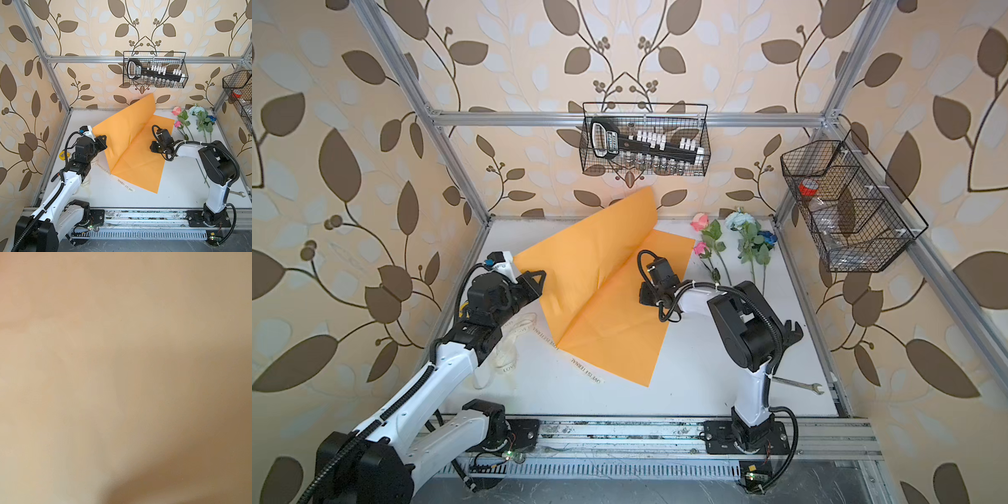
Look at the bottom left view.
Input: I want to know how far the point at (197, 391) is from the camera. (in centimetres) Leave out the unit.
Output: 9.5
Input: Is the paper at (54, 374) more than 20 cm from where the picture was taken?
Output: No.
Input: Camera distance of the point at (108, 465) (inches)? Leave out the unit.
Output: 4.0
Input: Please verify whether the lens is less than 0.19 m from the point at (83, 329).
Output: Yes.
